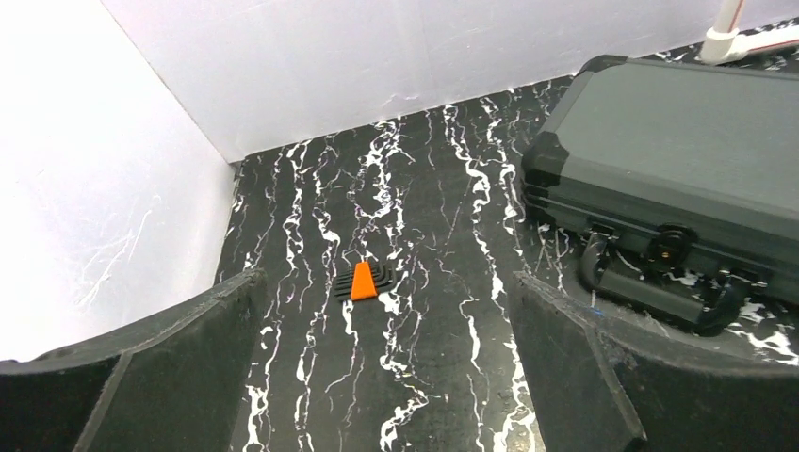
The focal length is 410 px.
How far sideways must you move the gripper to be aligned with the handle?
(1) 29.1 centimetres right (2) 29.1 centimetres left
1
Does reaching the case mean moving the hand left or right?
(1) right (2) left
1
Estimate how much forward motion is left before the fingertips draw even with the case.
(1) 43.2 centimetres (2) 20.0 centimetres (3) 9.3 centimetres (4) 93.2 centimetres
2
